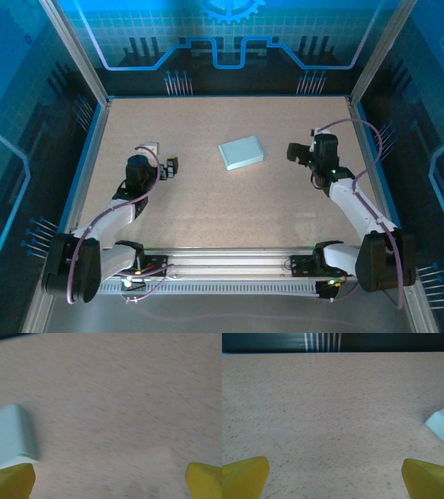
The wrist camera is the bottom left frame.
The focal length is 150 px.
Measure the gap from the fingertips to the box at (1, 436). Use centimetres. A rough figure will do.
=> 23 cm
